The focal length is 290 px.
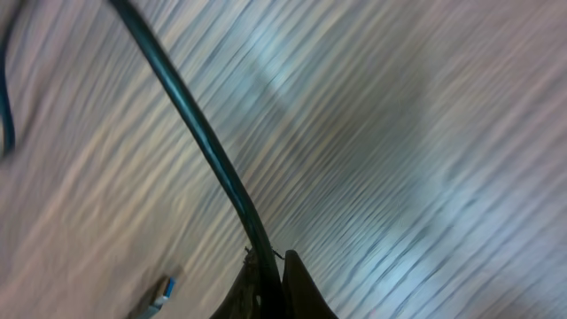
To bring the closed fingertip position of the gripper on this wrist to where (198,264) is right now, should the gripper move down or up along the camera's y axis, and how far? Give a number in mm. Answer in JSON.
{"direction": "down", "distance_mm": 31}

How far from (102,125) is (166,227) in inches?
2.72

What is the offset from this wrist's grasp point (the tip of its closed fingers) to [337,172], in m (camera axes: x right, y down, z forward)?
(0.031, -0.027, 0.062)

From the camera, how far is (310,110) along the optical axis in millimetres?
150

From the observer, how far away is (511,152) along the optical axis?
0.15 meters

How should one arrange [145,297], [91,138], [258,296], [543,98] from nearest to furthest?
[258,296] → [543,98] → [91,138] → [145,297]

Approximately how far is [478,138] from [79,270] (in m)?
0.25

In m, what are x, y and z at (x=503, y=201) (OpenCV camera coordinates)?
(0.119, 0.023, 0.152)

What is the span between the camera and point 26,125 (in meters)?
0.17

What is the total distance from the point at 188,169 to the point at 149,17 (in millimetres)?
82

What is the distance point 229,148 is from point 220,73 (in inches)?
1.58

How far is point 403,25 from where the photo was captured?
0.452ft

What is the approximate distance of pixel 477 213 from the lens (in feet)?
0.51

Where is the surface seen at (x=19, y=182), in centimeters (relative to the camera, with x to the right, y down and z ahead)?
(-15.9, 1.5, 17.3)

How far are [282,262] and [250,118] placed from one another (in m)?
0.09

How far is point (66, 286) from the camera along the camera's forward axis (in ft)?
0.62

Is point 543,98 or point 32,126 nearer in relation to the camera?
point 543,98

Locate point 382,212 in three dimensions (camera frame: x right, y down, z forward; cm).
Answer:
(5.6, 3.0, 16.0)

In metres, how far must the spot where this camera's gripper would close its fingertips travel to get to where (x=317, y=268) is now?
0.09

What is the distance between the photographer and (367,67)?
0.14m

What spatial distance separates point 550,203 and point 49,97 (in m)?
0.28

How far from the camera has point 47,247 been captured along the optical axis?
0.598 feet

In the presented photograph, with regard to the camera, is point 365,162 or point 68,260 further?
point 68,260

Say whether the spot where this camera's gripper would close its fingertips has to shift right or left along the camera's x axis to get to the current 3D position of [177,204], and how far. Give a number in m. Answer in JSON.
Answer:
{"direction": "left", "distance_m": 0.060}

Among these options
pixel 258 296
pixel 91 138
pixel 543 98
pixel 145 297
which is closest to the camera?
pixel 258 296

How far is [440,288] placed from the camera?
6.59 inches

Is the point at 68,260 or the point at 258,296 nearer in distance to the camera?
the point at 258,296
